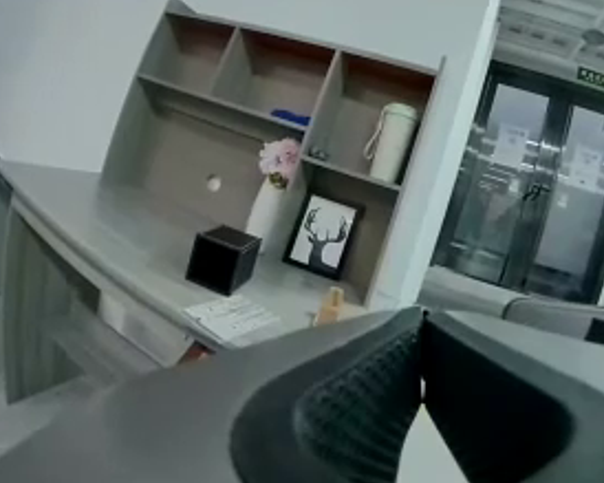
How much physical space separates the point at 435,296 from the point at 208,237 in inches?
110.30

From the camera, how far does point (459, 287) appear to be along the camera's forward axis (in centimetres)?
301.7

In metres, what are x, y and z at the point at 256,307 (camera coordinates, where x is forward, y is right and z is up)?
(0.615, -0.079, -0.114)

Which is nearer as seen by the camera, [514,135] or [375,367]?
[375,367]

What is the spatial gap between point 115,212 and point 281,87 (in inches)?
21.23

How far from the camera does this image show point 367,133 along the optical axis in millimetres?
822

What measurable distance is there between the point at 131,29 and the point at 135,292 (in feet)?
3.87

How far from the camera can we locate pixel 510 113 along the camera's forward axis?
2770 mm

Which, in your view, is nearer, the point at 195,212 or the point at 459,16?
the point at 459,16

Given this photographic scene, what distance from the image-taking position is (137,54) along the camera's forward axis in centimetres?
119.0

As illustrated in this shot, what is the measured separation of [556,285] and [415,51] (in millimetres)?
3247

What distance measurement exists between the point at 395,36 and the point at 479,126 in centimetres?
271.9

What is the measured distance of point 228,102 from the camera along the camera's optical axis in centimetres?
82.8

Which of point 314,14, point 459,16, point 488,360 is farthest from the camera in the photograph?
point 314,14

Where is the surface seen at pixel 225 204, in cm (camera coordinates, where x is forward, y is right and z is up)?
(100.7, -22.2, 10.4)

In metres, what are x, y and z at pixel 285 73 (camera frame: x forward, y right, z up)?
(0.896, -0.069, 0.471)

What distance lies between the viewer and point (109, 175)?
1.03 m

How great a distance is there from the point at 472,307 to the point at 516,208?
1.11 meters

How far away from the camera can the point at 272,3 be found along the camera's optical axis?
3.029ft

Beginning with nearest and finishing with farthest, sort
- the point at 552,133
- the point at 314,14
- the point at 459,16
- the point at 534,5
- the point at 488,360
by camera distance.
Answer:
the point at 488,360 < the point at 459,16 < the point at 314,14 < the point at 534,5 < the point at 552,133

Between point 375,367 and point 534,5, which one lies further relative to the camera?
point 534,5

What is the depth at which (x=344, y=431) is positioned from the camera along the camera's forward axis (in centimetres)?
8.2

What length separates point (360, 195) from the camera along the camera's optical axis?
2.784 ft
